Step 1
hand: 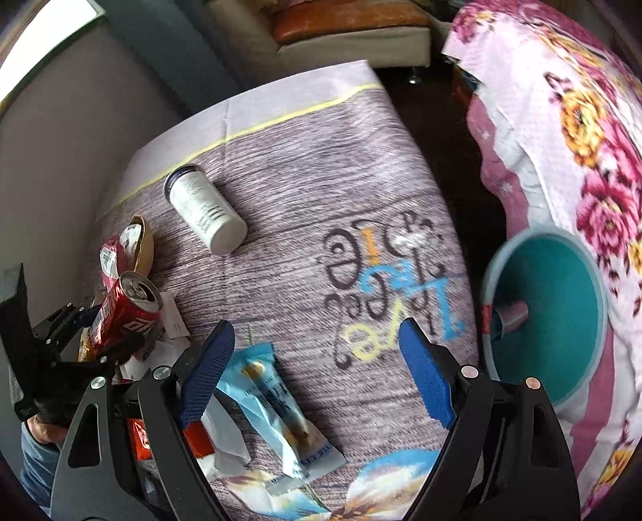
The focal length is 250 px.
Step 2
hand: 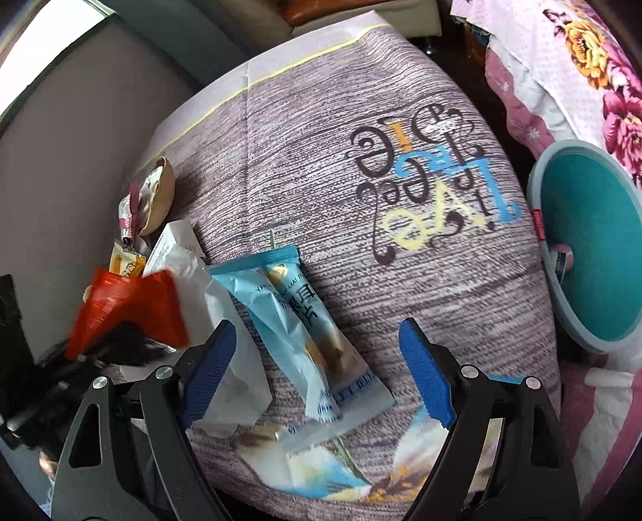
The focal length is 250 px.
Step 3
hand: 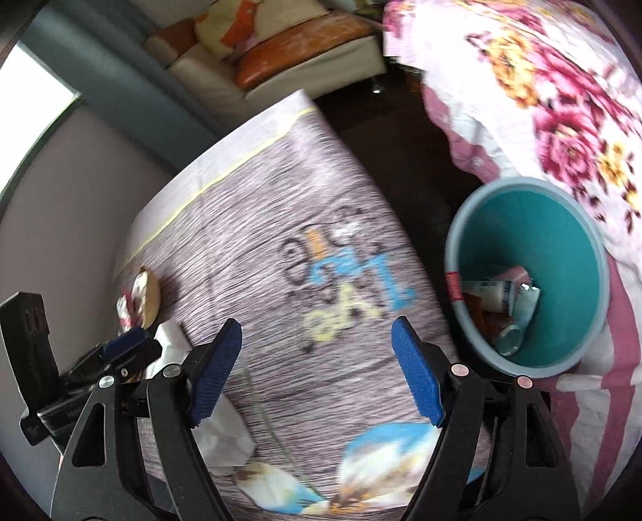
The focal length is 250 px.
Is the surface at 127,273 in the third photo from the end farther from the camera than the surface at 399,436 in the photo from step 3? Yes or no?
yes
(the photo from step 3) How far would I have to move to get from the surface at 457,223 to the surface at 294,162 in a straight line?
8.3 inches
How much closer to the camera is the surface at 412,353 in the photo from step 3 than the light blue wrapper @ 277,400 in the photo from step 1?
3.1 inches
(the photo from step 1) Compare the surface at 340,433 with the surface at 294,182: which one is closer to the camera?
the surface at 340,433
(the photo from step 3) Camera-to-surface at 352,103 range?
42.3 inches
